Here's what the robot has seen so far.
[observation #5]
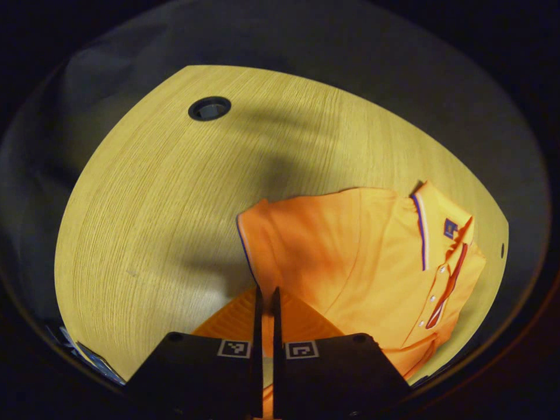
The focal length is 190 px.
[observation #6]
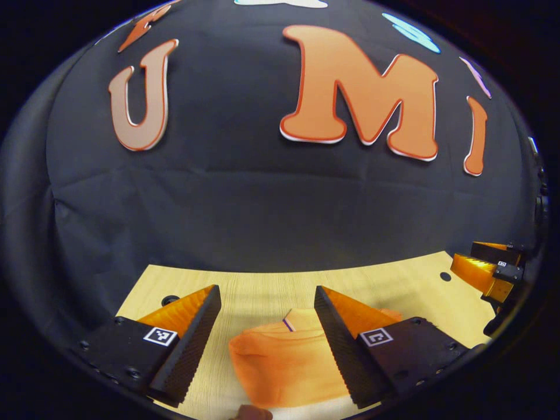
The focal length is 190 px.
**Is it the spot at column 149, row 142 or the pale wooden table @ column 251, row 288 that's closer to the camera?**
the spot at column 149, row 142

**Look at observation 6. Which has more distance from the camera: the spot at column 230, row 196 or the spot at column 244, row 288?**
the spot at column 244, row 288

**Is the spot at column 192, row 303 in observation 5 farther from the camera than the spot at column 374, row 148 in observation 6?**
no

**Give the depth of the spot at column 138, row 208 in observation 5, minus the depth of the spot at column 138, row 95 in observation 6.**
-3.4 inches

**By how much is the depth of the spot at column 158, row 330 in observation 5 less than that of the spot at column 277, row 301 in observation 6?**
11.6 inches

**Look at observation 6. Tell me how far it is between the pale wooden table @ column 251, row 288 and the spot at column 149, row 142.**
19.1 inches

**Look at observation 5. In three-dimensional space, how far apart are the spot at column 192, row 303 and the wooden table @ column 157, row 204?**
4.6 inches

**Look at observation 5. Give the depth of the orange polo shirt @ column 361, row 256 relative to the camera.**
6.7 inches

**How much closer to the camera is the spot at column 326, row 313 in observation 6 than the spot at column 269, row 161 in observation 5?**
3.3 inches

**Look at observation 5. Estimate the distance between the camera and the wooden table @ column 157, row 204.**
6.4 inches

